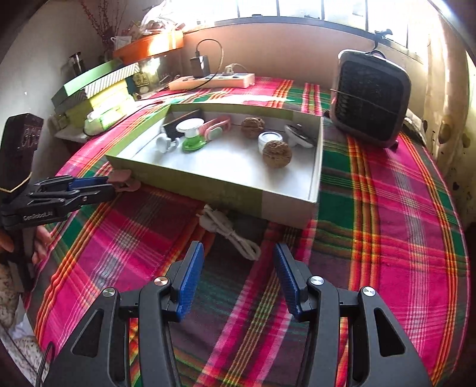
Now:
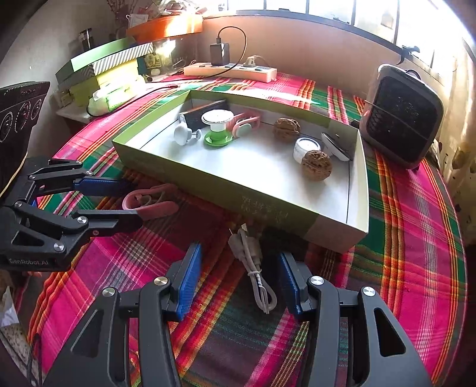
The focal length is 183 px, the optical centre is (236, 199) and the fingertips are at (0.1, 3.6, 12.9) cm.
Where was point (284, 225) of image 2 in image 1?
[247, 208]
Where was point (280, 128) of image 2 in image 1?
[246, 126]
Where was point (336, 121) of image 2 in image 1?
[304, 113]
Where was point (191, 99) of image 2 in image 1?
[172, 112]
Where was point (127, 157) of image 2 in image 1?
[118, 168]
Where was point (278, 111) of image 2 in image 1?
[247, 112]
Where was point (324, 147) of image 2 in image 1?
[287, 138]
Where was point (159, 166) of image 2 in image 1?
[145, 171]
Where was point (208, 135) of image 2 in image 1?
[185, 141]
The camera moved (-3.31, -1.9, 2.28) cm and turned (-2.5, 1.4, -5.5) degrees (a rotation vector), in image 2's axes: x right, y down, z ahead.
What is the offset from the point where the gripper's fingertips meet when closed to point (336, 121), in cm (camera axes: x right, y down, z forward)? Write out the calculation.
In image 1: (304, 113)
Lens distortion: too large to triangulate
Depth by eye ≈ 17.8 cm
Right of the camera ≈ 11.7 cm
Down from the camera ≈ -9.2 cm
Offset = (right, down, depth) − fingertips = (11.7, -9.2, 17.8) − (0.1, 3.6, 12.9) = (11.6, -12.8, 4.9) cm
Would closing now pinch that exact spot? no
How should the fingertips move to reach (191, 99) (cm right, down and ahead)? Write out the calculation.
In image 1: (172, 112)
Lens distortion: too large to triangulate
Depth by eye ≈ 24.3 cm
Right of the camera ≈ -6.9 cm
Down from the camera ≈ -15.3 cm
Offset = (right, down, depth) − fingertips = (-6.9, -15.3, 24.3) − (0.1, 3.6, 12.9) = (-7.0, -18.9, 11.4) cm
Would closing now pinch that exact spot? no
